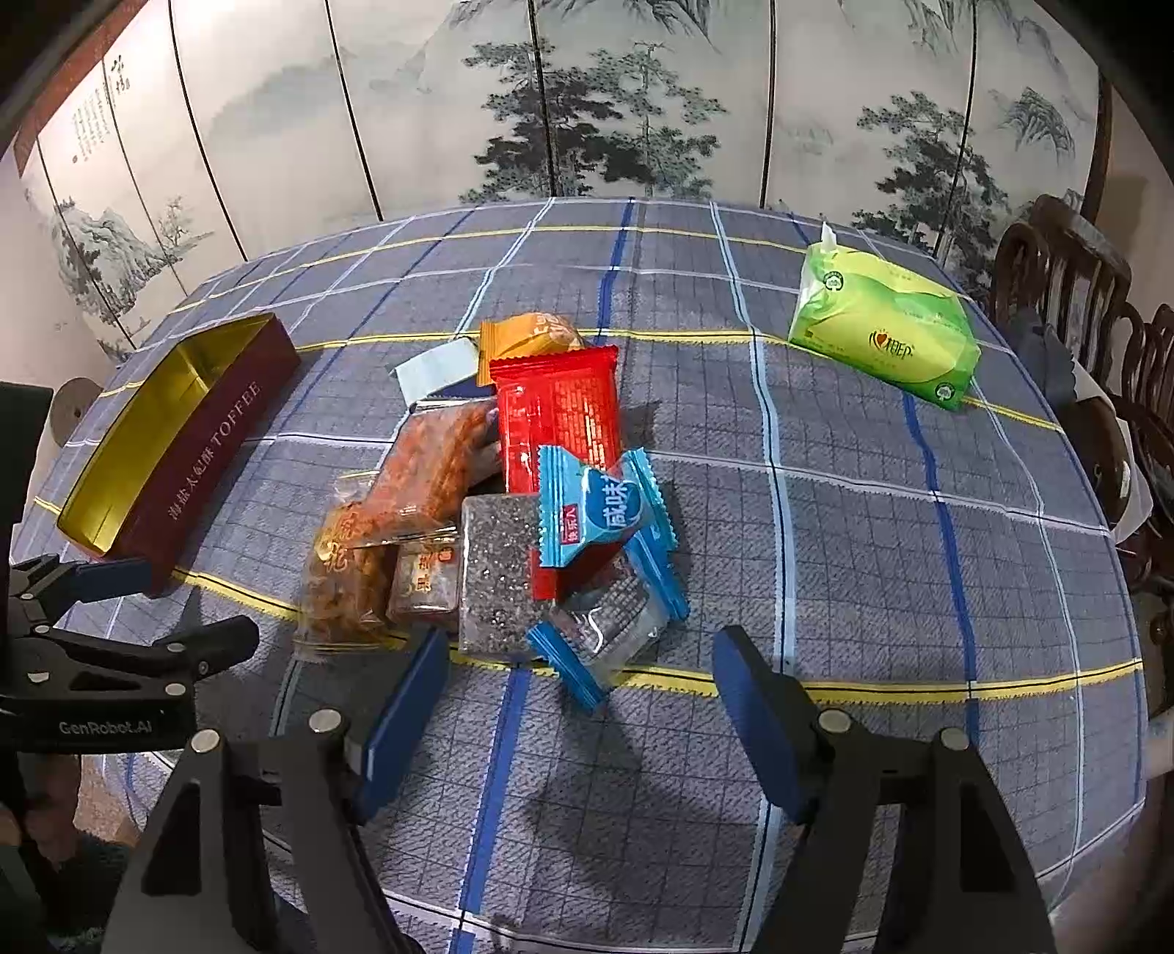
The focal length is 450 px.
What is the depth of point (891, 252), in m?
0.394
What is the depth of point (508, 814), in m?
0.132
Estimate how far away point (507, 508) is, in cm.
16.2
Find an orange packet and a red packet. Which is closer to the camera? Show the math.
Orange packet: pixel (536, 332), depth ~ 23.7 cm
Red packet: pixel (552, 398), depth ~ 20.0 cm
Compare the depths: 20.0 < 23.7
Closer to the camera: red packet
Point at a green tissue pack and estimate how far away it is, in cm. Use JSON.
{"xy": [866, 312], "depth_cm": 22.3}
